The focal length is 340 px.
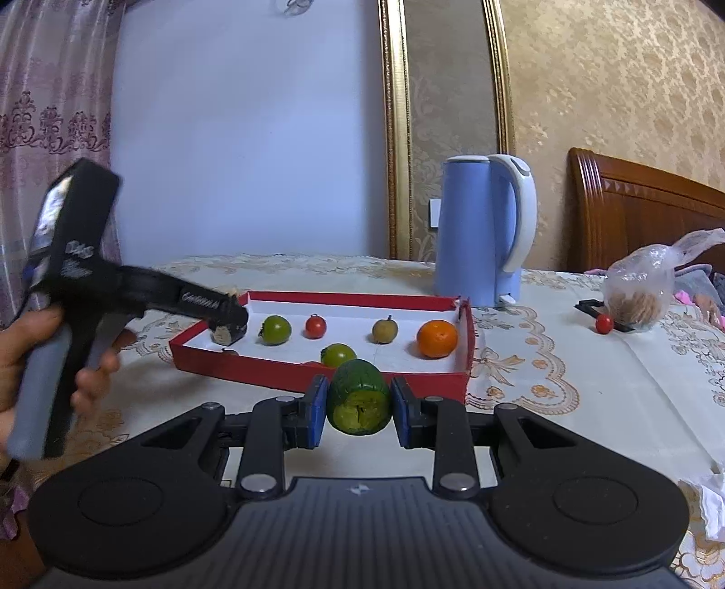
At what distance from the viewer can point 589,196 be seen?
2.909 ft

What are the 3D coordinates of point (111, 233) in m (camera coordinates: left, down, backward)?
(1.147, -0.320, -1.243)

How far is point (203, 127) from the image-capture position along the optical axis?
1092mm

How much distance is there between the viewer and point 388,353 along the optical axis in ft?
1.235

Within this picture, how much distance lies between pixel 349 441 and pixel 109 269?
204 mm

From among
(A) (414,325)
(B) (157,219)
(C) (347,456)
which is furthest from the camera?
(B) (157,219)

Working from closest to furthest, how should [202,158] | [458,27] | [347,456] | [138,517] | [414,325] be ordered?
1. [138,517]
2. [347,456]
3. [414,325]
4. [458,27]
5. [202,158]

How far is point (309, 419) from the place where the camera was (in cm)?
9.6

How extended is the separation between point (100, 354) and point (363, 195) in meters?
1.052

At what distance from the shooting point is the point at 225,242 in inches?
48.42

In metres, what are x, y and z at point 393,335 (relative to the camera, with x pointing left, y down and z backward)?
(-0.040, 0.039, -0.394)

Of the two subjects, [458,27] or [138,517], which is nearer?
[138,517]

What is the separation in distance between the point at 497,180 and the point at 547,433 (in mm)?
461

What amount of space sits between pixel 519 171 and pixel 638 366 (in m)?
0.295

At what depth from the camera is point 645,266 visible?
331mm

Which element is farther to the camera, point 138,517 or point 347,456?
point 347,456

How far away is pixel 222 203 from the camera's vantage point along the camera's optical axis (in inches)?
46.55

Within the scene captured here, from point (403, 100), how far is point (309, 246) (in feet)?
1.976

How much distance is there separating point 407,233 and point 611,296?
72.9 centimetres

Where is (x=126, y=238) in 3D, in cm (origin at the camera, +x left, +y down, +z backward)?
(106.4, -29.2, -127.3)

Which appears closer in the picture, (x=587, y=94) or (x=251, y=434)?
(x=251, y=434)

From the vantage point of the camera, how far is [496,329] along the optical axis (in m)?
0.422

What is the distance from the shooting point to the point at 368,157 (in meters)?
1.083
